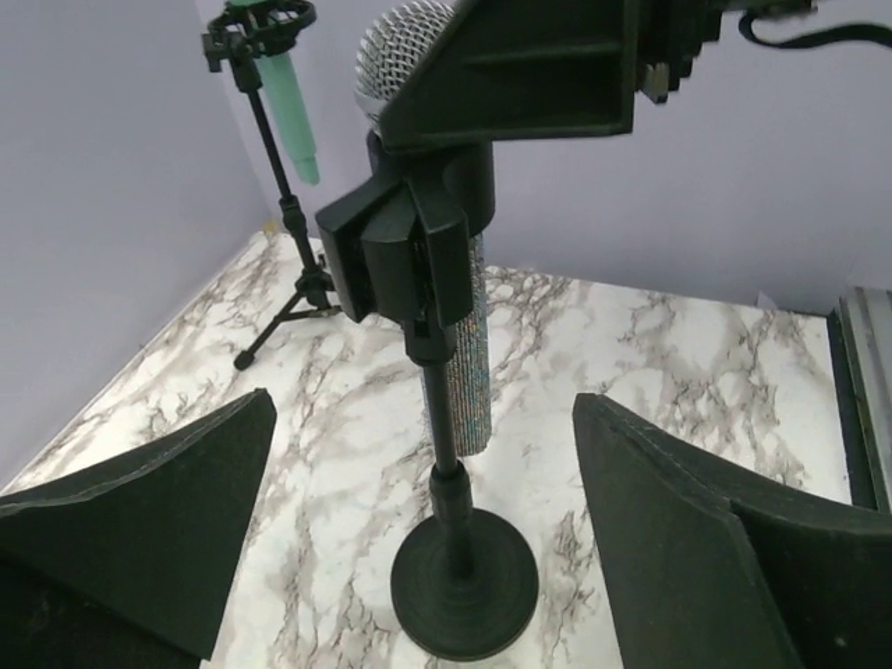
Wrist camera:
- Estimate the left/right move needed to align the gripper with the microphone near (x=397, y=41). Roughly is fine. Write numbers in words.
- left: eleven millimetres
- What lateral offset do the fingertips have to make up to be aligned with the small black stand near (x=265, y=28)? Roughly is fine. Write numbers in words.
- left: one hundred forty-nine millimetres
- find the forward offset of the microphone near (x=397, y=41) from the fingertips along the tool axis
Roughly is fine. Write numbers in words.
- one hundred sixteen millimetres
